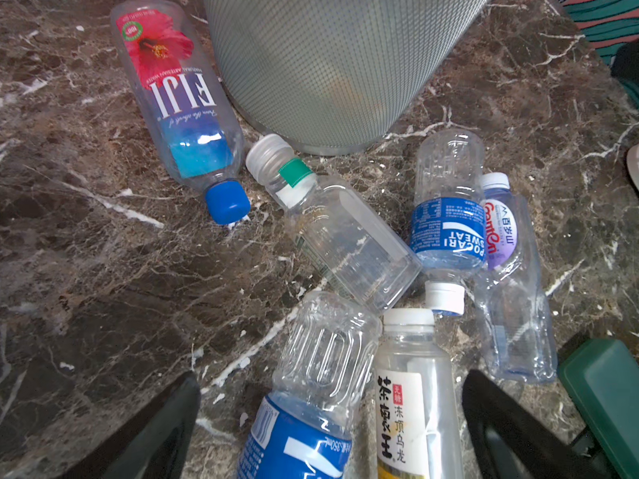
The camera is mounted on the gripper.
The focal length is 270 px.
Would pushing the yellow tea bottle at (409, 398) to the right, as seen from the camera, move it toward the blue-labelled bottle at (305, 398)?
No.
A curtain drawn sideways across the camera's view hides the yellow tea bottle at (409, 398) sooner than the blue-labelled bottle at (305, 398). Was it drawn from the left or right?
Right.
